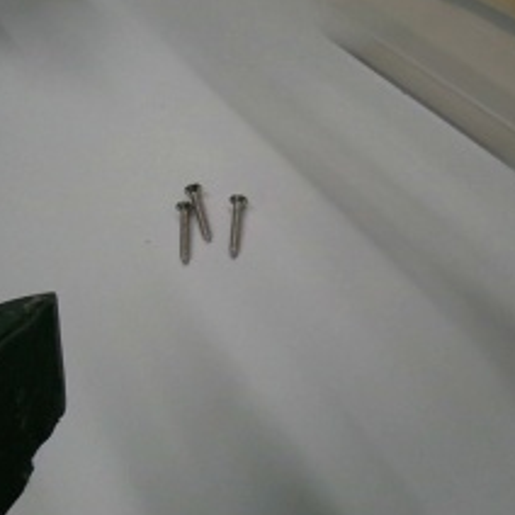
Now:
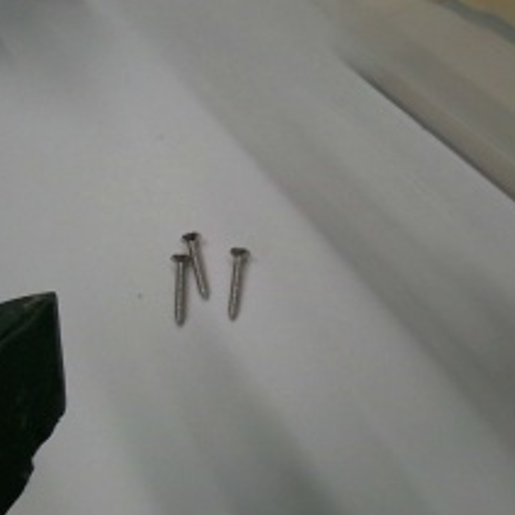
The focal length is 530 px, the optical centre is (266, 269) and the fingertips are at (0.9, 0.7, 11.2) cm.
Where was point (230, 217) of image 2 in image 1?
[229, 170]
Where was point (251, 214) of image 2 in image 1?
[247, 167]
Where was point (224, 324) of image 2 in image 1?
[226, 262]
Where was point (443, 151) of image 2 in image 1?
[422, 111]
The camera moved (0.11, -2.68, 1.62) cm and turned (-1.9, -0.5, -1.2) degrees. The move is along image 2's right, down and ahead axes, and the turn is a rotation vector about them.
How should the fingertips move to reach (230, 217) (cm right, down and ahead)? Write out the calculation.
Same point in image 1: (229, 170)
Lens distortion: small
With the camera's turn undone = (229, 170) rotated by (1.9, 0.5, 1.2) degrees = (236, 151)
Disparity in y = 151 − 217 = -66 px
Pixels from centre = 151 − 269 = -118 px
Depth = (focal length × move down − pixels from centre × move ahead) ÷ disparity = (530 × (-2.68) − (-118) × 1.62) ÷ (-66) = (-1420.4 − (-191.16)) ÷ (-66) = -1229.24 ÷ (-66) = 18.6 cm
Right of the camera = (x − centre x) × depth ÷ focal length = (230 − 266) × 18.6 ÷ 530 = -1.3 cm
Down from the camera = (y − centre y) × depth ÷ focal length = (217 − 269) × 18.6 ÷ 530 = -1.8 cm
Offset = (right, down, depth) − fingertips = (-1.3, -1.8, 18.6) − (0.9, 0.7, 11.2) = (-2.2, -2.5, 7.4) cm
If I closed now, would that point be between the fingertips? no
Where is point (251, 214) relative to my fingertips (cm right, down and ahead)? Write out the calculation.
Same point in image 1: (247, 167)
Lens distortion: small
With the camera's turn undone = (247, 167) rotated by (1.9, 0.5, 1.2) degrees = (254, 148)
Disparity in y = 148 − 214 = -66 px
Pixels from centre = 148 − 269 = -121 px
Depth = (focal length × move down − pixels from centre × move ahead) ÷ disparity = (530 × (-2.68) − (-121) × 1.62) ÷ (-66) = (-1420.4 − (-196.02)) ÷ (-66) = -1224.38 ÷ (-66) = 18.6 cm
Right of the camera = (x − centre x) × depth ÷ focal length = (251 − 266) × 18.6 ÷ 530 = -0.5 cm
Down from the camera = (y − centre y) × depth ÷ focal length = (214 − 269) × 18.6 ÷ 530 = -1.9 cm
Offset = (right, down, depth) − fingertips = (-0.5, -1.9, 18.6) − (0.9, 0.7, 11.2) = (-1.4, -2.6, 7.4) cm
If I closed now, would that point be between the fingertips? no
